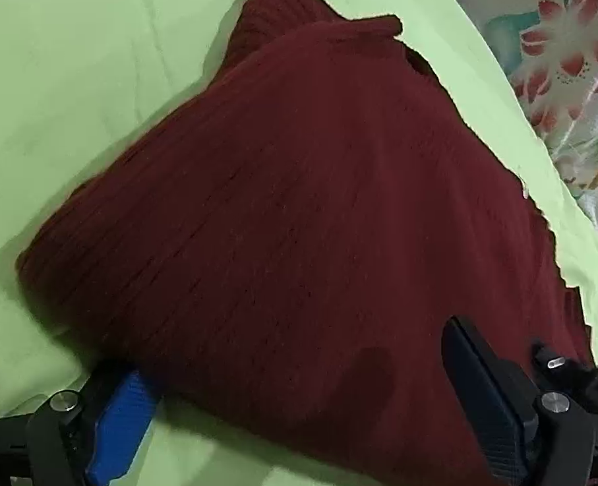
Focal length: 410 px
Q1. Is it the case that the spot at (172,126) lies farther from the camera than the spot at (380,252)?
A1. no

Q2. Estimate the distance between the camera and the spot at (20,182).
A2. about 9.0 centimetres

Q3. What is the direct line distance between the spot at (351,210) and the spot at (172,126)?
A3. about 6.5 centimetres

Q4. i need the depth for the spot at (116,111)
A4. about 11.8 centimetres

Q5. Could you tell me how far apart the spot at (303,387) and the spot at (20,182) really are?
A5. about 9.6 centimetres

